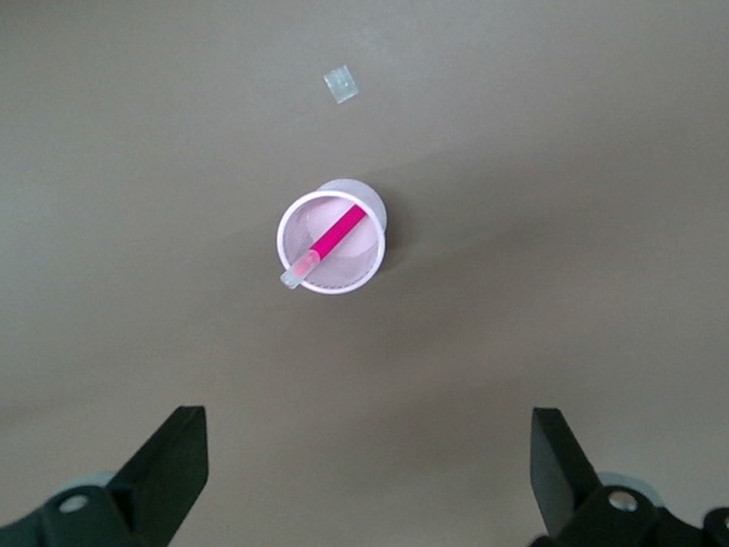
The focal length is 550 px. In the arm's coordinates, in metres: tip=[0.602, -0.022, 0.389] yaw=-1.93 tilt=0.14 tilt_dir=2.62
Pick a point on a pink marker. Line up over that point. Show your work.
Pink marker: at (337, 233)
Where the gripper would land: (404, 187)
Offset right in the picture ≈ -0.058 m
Offset up in the picture ≈ -0.027 m
Picture right, in the arm's axes = (cos(yaw), sin(yaw)) = (cos(-1.93), sin(-1.93)) = (-0.352, -0.936)
Picture up, in the arm's axes = (-sin(yaw), cos(yaw)) = (0.936, -0.352)
Move = offset right × picture right + offset up × picture up = -0.058 × (-0.352, -0.936) + (-0.027) × (0.936, -0.352) = (-0.005, 0.064) m
New position = tip + move = (0.602, -0.022) + (-0.005, 0.064) = (0.597, 0.042) m
Distance to move = √((-0.005)² + 0.064²) = 0.064 m
Lined up to begin with (within 0.02 m)? 0.064 ≥ 0.02, so no
